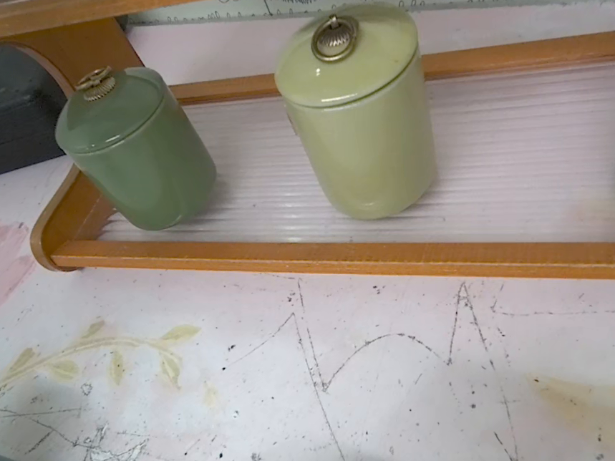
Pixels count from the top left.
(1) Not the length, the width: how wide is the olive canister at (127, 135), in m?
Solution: I'd say 0.070 meters.
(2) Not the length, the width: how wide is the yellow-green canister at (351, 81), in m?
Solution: I'd say 0.074 meters.
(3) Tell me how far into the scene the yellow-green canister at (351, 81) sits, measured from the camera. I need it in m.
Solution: It's 0.235 meters away.
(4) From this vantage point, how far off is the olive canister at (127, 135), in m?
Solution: It's about 0.286 meters away.
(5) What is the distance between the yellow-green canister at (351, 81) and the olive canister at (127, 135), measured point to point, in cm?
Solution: About 14.5 centimeters apart.
